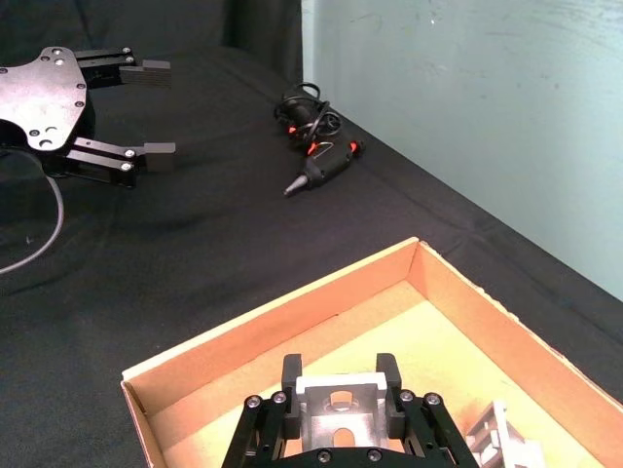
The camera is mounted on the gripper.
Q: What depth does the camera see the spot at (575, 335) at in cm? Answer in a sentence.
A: The spot at (575, 335) lies at roughly 26.8 centimetres from the camera.
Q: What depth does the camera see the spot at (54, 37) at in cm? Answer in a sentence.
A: The spot at (54, 37) lies at roughly 63.4 centimetres from the camera.
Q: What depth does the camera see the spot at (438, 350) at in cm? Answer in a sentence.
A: The spot at (438, 350) lies at roughly 25.0 centimetres from the camera.
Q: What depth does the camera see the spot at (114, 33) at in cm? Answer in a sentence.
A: The spot at (114, 33) lies at roughly 67.0 centimetres from the camera.
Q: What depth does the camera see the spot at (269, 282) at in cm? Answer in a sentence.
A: The spot at (269, 282) lies at roughly 28.5 centimetres from the camera.
